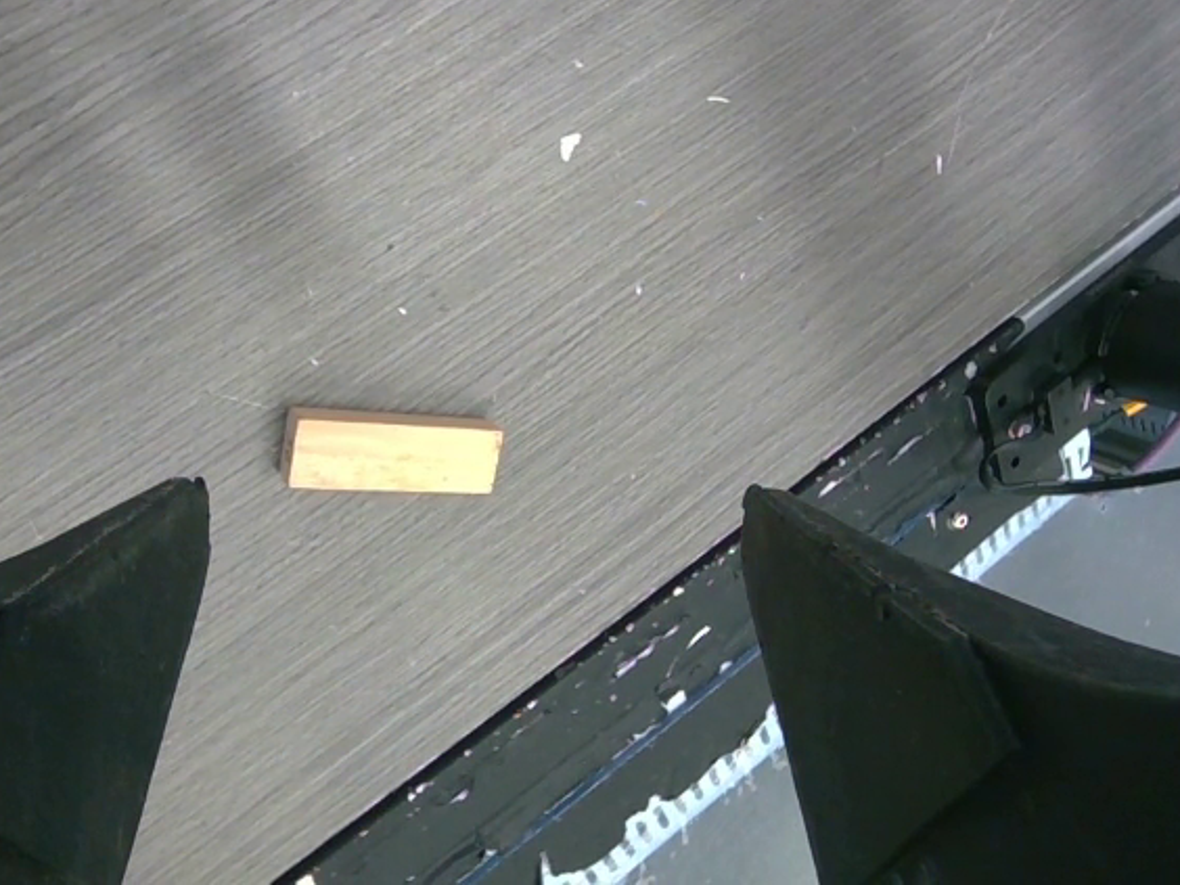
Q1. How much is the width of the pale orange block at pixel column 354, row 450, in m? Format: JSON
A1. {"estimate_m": 0.026}

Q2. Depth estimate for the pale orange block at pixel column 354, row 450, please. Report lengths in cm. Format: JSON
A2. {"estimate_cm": 30.2}

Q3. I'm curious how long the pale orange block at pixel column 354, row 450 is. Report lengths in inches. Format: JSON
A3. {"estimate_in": 3.0}

